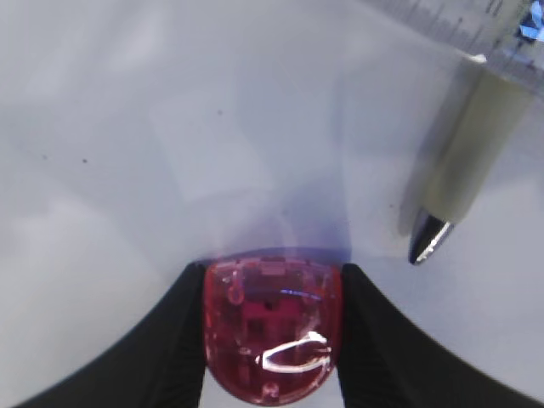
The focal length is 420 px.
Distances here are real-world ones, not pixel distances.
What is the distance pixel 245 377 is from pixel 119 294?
0.151 ft

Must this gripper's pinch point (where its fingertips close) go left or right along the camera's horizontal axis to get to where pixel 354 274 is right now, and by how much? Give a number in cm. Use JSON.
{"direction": "right", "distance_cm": 2.2}

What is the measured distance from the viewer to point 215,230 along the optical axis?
0.387 ft

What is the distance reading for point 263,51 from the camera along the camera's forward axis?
0.324ft

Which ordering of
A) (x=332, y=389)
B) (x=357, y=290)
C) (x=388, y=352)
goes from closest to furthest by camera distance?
1. (x=388, y=352)
2. (x=357, y=290)
3. (x=332, y=389)

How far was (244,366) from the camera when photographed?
0.348 feet

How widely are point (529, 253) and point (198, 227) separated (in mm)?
98

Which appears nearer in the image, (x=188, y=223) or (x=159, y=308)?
(x=159, y=308)

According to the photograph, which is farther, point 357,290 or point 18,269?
point 18,269

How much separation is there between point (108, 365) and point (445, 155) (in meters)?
0.089

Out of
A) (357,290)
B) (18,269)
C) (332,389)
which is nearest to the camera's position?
(357,290)

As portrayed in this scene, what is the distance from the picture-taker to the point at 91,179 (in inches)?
4.33

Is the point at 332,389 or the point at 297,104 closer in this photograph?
the point at 297,104

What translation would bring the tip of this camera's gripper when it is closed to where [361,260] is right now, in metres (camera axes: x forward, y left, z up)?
(0.003, -0.027, 0.004)

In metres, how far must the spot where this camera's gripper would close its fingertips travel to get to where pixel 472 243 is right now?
0.060

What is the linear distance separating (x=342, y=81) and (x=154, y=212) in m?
0.061

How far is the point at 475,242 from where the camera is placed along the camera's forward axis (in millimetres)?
123

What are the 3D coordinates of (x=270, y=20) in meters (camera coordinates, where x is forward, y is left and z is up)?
(0.096, 0.001, 0.038)

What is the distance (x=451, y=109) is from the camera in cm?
10.6

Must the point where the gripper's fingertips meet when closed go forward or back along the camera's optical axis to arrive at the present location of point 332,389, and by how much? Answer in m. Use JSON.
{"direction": "forward", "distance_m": 0.024}

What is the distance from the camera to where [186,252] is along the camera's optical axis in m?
0.120

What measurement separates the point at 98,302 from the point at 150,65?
7.3 cm

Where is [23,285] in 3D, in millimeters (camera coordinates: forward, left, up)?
(122, 73, -28)

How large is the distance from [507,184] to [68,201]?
0.119 meters

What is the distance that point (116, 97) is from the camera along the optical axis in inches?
4.01

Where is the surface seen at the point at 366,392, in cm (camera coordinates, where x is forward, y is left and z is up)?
(8.4, -1.9, -4.1)

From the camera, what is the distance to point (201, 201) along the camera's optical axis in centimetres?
11.4
